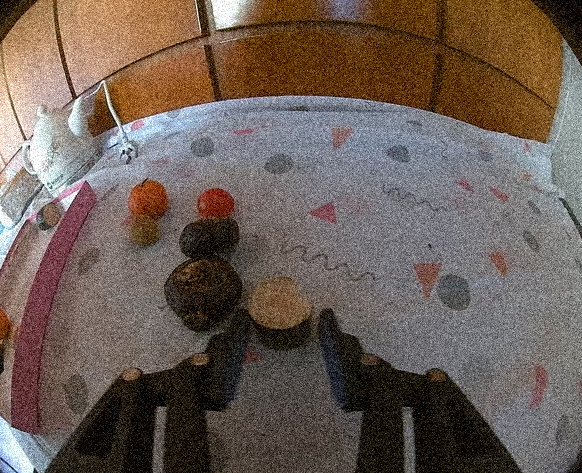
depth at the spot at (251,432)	8cm.
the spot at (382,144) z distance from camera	24cm.
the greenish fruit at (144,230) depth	16cm.
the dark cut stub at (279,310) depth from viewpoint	10cm.
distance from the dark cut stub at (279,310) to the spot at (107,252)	17cm.
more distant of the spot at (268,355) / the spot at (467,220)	The spot at (467,220).
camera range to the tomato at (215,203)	17cm.
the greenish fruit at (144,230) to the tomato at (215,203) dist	6cm.
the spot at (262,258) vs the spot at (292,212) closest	The spot at (262,258).
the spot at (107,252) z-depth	16cm.
